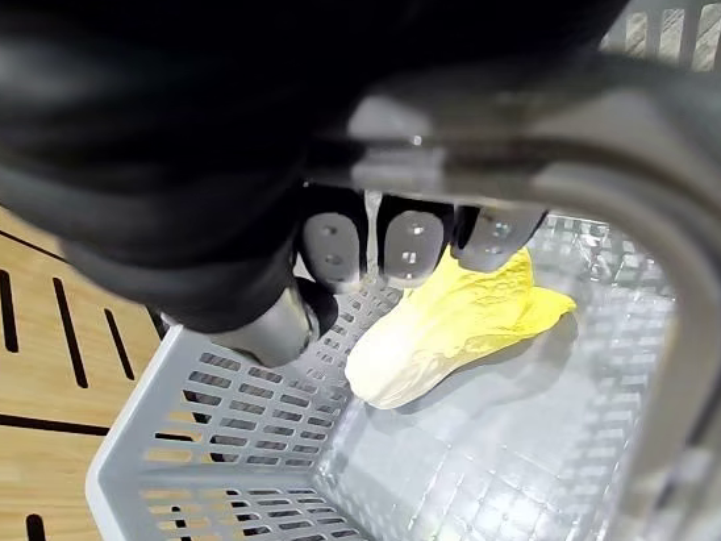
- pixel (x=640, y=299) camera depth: 273 mm
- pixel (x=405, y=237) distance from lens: 96 mm
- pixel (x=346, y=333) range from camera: 319 mm
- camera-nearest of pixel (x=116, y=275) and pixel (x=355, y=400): pixel (x=116, y=275)
